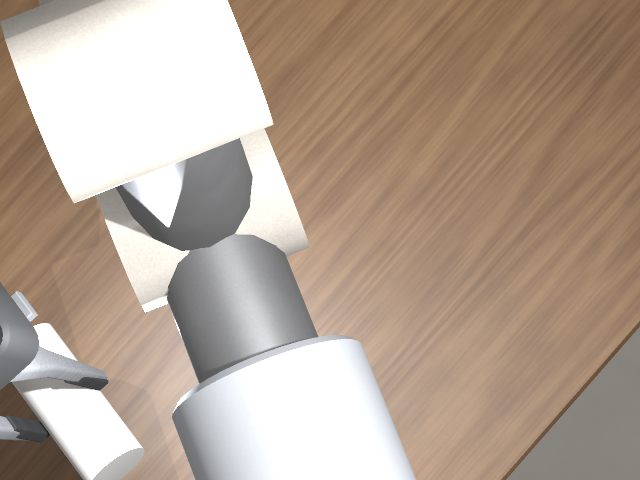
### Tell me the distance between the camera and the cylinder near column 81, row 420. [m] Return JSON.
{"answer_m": 1.07}

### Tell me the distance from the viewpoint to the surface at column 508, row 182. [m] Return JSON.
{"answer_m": 1.21}

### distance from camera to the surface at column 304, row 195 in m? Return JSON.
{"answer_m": 1.21}

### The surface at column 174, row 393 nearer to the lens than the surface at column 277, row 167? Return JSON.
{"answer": false}

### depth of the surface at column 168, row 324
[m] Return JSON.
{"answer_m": 1.20}

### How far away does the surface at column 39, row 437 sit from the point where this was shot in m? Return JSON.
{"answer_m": 1.08}

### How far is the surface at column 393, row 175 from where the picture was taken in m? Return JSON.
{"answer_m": 1.21}

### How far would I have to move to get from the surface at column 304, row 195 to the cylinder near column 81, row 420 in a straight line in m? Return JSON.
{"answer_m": 0.20}

